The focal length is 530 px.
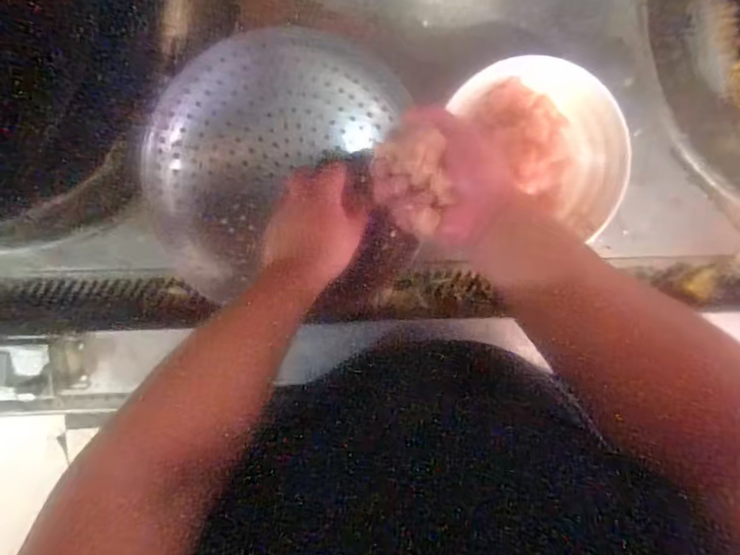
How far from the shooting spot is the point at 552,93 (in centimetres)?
55.8

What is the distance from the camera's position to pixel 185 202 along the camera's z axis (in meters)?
0.57

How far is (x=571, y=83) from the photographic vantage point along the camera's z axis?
54.5cm

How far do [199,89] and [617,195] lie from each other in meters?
0.46

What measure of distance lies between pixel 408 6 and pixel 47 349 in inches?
21.59

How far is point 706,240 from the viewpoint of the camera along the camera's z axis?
0.66 metres

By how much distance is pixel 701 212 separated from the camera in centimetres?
64.9

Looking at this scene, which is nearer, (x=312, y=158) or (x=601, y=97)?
(x=601, y=97)

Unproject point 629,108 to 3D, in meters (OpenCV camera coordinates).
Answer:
(0.313, -0.205, 0.620)

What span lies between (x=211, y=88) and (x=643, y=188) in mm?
521

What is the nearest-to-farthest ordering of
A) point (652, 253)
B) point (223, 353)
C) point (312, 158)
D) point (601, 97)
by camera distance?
point (223, 353) → point (601, 97) → point (312, 158) → point (652, 253)

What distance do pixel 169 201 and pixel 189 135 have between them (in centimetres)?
7.3

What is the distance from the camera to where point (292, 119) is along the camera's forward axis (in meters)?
0.59

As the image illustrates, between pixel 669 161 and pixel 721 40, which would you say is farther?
pixel 669 161

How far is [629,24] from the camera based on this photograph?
608 millimetres

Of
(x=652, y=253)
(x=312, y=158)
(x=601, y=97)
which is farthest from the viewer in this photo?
(x=652, y=253)

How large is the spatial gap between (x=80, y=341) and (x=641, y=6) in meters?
0.75

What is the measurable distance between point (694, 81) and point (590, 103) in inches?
5.56

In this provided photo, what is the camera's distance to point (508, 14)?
23.84 inches

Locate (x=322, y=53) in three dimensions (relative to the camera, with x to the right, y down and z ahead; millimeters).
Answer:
(-49, -232, 540)

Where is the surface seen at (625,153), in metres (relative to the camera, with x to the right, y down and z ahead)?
(0.272, -0.133, 0.550)

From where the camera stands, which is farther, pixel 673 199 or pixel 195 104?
pixel 673 199

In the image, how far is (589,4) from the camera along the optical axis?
0.61m
